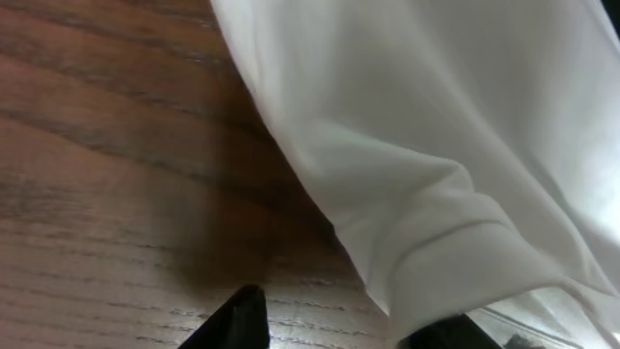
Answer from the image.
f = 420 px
how far apart point 200,252 and point 503,142
In centimetres, please. Roughly is fine.
Answer:
About 8 cm, straight-line.
Relative to the camera, is point 418,333 nearer than point 200,252? Return a boolean.
Answer:
True
Along the viewing direction, how far away is point 188,293 in centimetres? Roughly is fine.
Answer:
11 cm, roughly.
Depth reading at point 46,127 in centimetres? Roughly is fine.
Answer:
That's 10 cm.
Point 246,23: less than 4 cm from camera? Return a boolean.
Answer:
False
